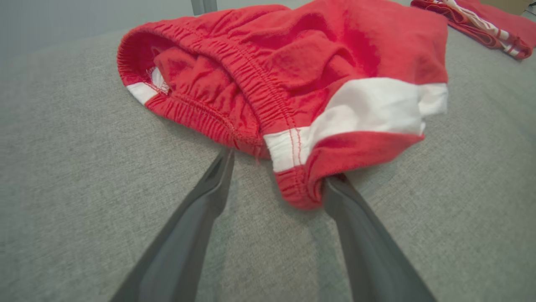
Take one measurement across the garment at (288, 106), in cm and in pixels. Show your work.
Physical span ~ 17.2 cm
Endpoints: (168, 118), (446, 91)
Apparent span = sqrt((446 - 168)**2 + (118 - 91)**2) = 279 px
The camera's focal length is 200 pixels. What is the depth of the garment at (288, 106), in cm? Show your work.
Depth = focal length * physical span / apparent span = 200 * 17.2 / 279 = 12.3 cm
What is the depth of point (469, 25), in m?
0.297
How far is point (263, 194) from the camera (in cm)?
11.8
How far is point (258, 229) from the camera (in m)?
0.108
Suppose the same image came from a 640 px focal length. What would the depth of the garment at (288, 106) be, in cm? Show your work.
Depth = focal length * physical span / apparent span = 640 * 17.2 / 279 = 39.5 cm
